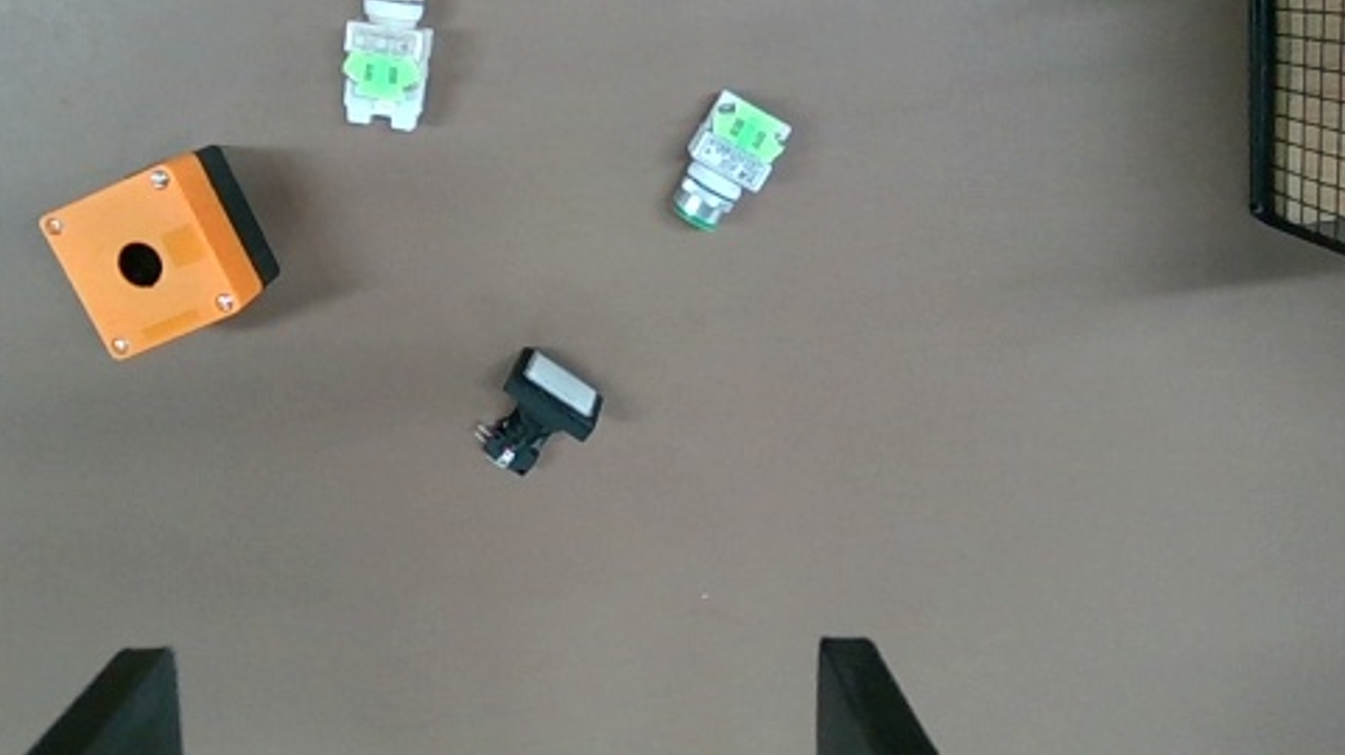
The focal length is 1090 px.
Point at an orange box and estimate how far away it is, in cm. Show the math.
Location: (163, 253)
Edge pixels: (80, 292), (250, 213)
Span in pixels = √((250 − 80)² + (292 − 213)²) = 187 px
Physical span ≈ 8.8 cm
Distance = focal length × physical span ÷ span in pixels = 1090 × 8.8 ÷ 187 = 51.3 cm
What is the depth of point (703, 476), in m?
0.588
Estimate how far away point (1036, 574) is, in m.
0.593
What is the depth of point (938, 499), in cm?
58.5
